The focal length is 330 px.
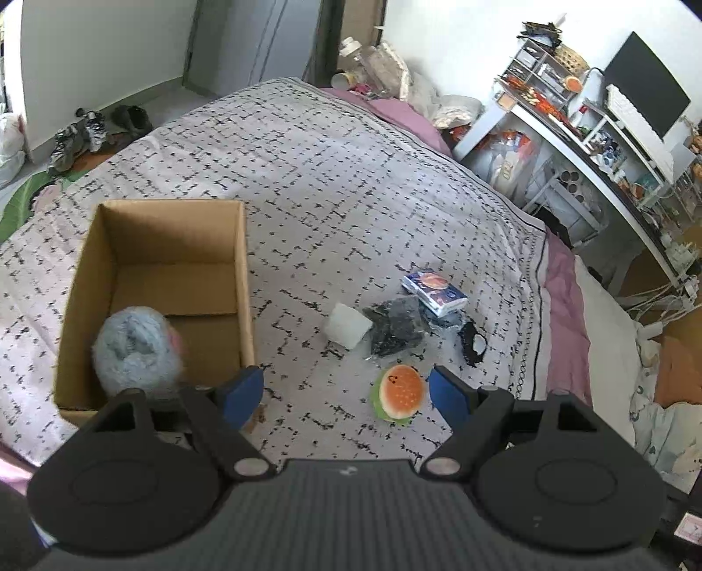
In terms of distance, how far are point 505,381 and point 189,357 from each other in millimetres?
398

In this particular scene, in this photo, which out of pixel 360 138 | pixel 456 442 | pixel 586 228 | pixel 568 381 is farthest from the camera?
pixel 586 228

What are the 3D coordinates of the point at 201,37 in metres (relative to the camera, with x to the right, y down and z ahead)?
(-0.729, -1.274, 1.135)

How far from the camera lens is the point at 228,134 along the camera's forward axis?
49.5 cm

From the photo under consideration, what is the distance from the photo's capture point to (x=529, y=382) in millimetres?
428

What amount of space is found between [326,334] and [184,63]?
5.735 feet

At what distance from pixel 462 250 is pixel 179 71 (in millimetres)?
1699

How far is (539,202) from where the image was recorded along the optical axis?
113.5 cm

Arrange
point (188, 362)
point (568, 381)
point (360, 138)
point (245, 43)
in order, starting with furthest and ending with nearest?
point (245, 43)
point (360, 138)
point (568, 381)
point (188, 362)

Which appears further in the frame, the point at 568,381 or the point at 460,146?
the point at 460,146

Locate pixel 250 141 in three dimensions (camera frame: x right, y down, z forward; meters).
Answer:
(-0.168, -0.264, 0.507)

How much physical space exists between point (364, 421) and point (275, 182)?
35.7 centimetres

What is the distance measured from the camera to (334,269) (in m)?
0.40

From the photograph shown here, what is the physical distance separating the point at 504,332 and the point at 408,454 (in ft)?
0.84

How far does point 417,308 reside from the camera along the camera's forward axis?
368 mm

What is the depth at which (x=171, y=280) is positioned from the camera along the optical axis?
31.9 centimetres

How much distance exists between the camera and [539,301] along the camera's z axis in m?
0.55

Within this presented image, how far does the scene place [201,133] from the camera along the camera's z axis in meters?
0.47

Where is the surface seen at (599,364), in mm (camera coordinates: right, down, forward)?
(543, 154, 538)

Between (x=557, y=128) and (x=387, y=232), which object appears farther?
(x=557, y=128)

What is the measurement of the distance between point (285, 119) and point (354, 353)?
1.576 ft

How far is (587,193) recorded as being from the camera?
91.6cm

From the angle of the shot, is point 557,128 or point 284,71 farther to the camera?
point 284,71
